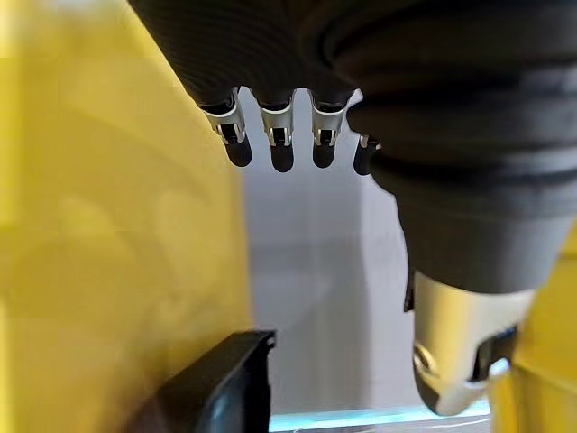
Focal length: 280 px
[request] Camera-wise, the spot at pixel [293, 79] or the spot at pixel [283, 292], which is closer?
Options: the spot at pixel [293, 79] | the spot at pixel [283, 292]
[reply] the spot at pixel [293, 79]
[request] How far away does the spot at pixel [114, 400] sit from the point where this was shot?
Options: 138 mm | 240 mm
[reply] 138 mm
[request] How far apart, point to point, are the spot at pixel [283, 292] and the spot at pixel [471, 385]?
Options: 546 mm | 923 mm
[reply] 546 mm
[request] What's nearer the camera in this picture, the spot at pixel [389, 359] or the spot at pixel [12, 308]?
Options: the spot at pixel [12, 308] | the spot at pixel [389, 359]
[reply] the spot at pixel [12, 308]
